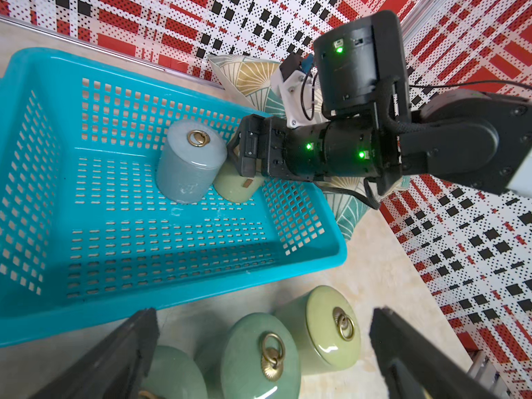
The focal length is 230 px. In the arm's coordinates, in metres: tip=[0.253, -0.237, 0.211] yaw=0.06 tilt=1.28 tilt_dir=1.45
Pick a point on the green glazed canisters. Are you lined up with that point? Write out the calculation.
Green glazed canisters: pixel (258, 358)
Going straight down, the gripper lands at: (179, 367)
Gap right in the image ≈ 0.063 m
Gap up in the image ≈ 0.009 m
Image right, in the arm's axes = (cos(yaw), sin(yaw)) = (cos(0.06), sin(0.06)) = (0.998, 0.060)
Image up, in the arm's axes = (-sin(yaw), cos(yaw)) = (-0.060, 0.998)
Move = gap right × image right + gap up × image up = 0.063 × (0.998, 0.060) + 0.009 × (-0.060, 0.998) = (0.062, 0.013) m
New position = tip + move = (0.253, -0.237) + (0.062, 0.013) = (0.315, -0.224) m
Length of the move = √(0.062² + 0.013²) = 0.063 m
Lined up (within 0.02 m)? 0.063 ≥ 0.02, so no
